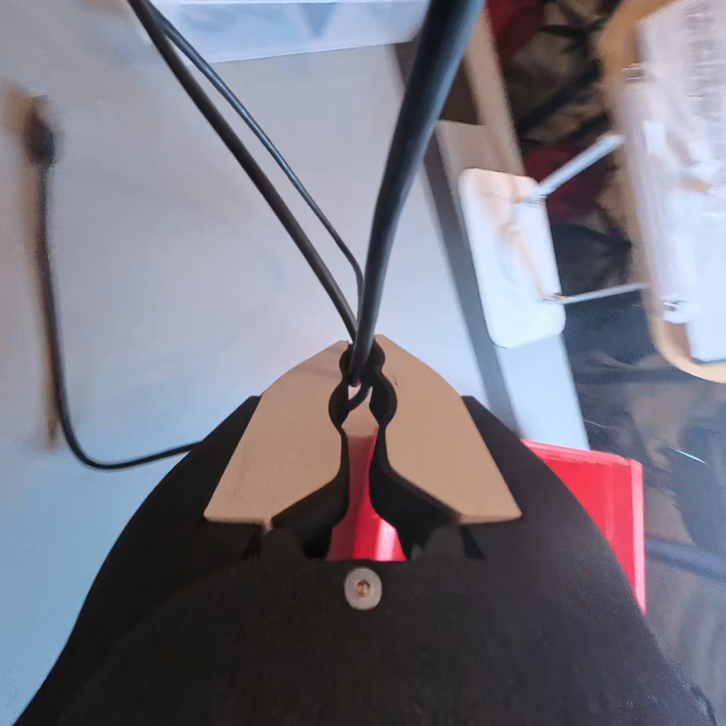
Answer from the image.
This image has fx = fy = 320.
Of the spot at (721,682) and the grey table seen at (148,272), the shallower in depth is the grey table seen at (148,272).
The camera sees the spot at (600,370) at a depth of 183 cm.
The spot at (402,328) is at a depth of 32 cm.
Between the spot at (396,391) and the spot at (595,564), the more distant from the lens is the spot at (396,391).
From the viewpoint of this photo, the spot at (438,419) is 9 cm away.
